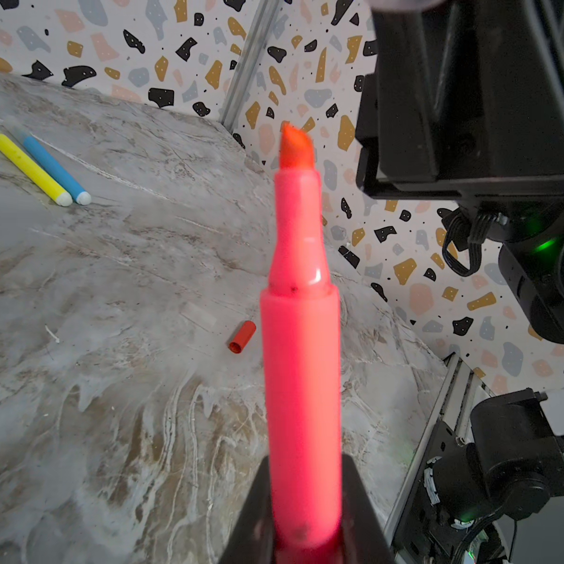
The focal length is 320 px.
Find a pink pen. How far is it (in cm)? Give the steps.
Pixel: (301, 298)
Edge pixels: (263, 345), (339, 343)
Span in the image = √((339 − 263)² + (345 − 343)²) = 76 px
Real span ≈ 1.4 cm
Distance from the camera = focal length × real span / span in the image = 320 × 1.4 / 76 = 5.9 cm
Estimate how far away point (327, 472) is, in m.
0.063
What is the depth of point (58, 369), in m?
0.245
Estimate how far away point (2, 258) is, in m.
0.274
